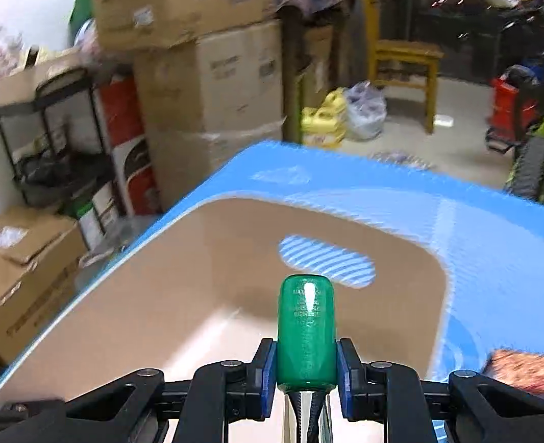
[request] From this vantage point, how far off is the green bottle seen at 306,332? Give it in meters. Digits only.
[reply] 0.123
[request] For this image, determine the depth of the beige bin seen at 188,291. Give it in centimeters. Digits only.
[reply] 31.1
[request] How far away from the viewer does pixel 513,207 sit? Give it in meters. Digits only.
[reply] 0.478
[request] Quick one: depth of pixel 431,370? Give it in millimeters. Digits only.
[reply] 163
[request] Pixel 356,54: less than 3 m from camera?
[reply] yes
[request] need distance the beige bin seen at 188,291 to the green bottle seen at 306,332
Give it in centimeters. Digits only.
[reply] 20.6
